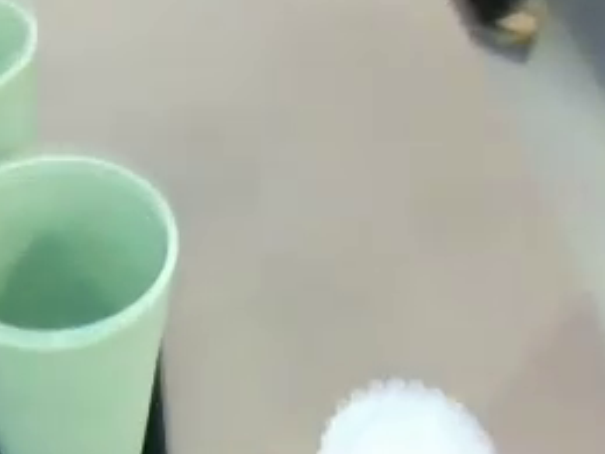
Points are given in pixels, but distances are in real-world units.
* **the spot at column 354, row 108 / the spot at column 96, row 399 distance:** 15.0 in
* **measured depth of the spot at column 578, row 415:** 18.5 in
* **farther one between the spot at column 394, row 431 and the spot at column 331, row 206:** the spot at column 331, row 206
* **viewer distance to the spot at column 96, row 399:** 11.4 in
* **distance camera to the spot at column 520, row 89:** 88.8 in
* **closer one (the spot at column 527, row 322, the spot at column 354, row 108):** the spot at column 527, row 322
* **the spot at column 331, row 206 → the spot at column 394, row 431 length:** 6.5 in
